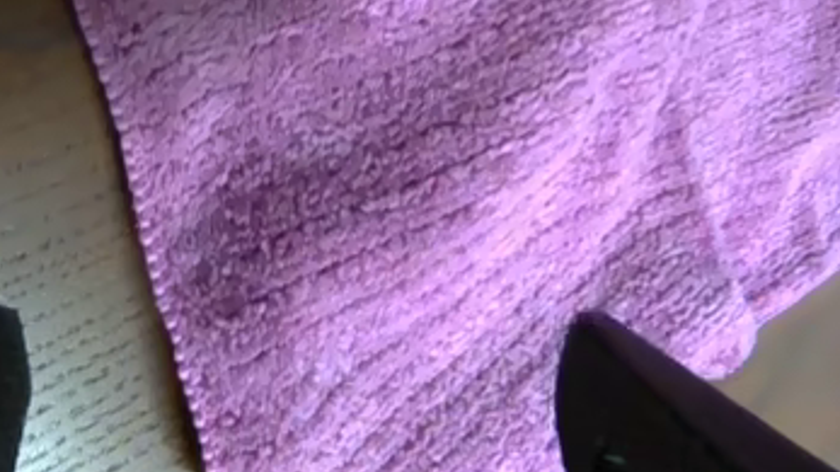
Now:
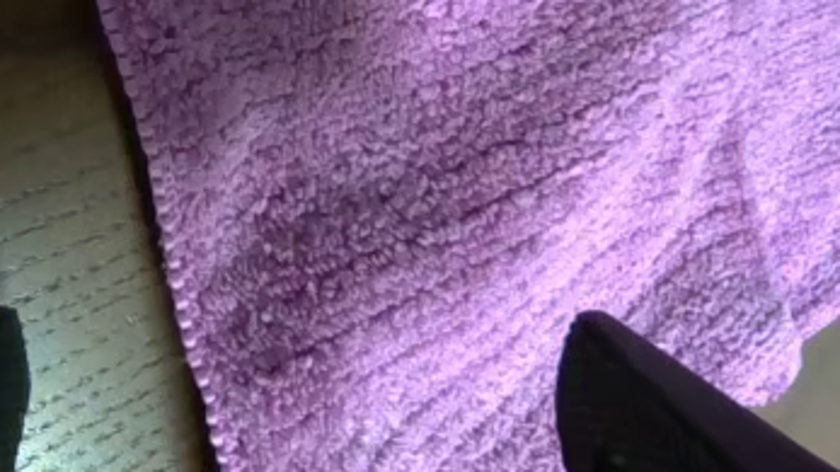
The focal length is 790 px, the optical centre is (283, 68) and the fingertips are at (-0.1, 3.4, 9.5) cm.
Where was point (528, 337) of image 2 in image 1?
[475, 301]
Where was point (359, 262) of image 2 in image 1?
[308, 225]
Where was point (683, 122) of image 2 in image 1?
[617, 108]
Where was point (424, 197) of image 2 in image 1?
[368, 171]
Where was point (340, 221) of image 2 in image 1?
[291, 191]
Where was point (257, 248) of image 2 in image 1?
[219, 214]
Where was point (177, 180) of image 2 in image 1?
[145, 152]
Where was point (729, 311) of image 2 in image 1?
[677, 285]
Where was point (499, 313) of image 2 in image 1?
[441, 275]
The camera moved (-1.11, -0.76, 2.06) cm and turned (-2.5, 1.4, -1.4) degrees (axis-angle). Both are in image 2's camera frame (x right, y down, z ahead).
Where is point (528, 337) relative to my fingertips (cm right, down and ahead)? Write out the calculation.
Match in image 1: (475, 301)
Lens distortion: small
Without the rotation = (475, 301) rotated by (2.5, -1.4, 1.4) degrees = (447, 267)
Disparity in x = 447 - 528 = -81 px
Pixels from centre = 447 - 283 = 164 px
Depth = (focal length * move right - pixels from centre * move ahead) / disparity = (790 * (-1.11) - 164 * 2.06) / (-81) = (-876.9 - 337.84) / (-81) = -1214.74 / (-81) = 15.0 cm
Right of the camera = (x - centre x) * depth / focal length = (528 - 283) * 15.0 / 790 = 4.7 cm
Down from the camera = (y - centre y) * depth / focal length = (337 - 68) * 15.0 / 790 = 5.1 cm
Offset = (right, down, depth) - fingertips = (4.7, 5.1, 15.0) - (-0.1, 3.4, 9.5) = (4.8, 1.7, 5.5) cm
Between the fingers? no
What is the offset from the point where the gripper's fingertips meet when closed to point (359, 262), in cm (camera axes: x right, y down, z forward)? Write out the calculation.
Match in image 1: (308, 225)
Lens distortion: small
Without the rotation = (308, 225) rotated by (2.5, -1.4, 1.4) degrees = (285, 190)
Disparity in x = 285 - 359 = -74 px
Pixels from centre = 285 - 283 = 2 px
Depth = (focal length * move right - pixels from centre * move ahead) / disparity = (790 * (-1.11) - 2 * 2.06) / (-74) = (-876.9 - 4.12) / (-74) = -881.02 / (-74) = 11.9 cm
Right of the camera = (x - centre x) * depth / focal length = (359 - 283) * 11.9 / 790 = 1.1 cm
Down from the camera = (y - centre y) * depth / focal length = (262 - 68) * 11.9 / 790 = 2.9 cm
Offset = (right, down, depth) - fingertips = (1.1, 2.9, 11.9) - (-0.1, 3.4, 9.5) = (1.2, -0.5, 2.4) cm
Between the fingers? no
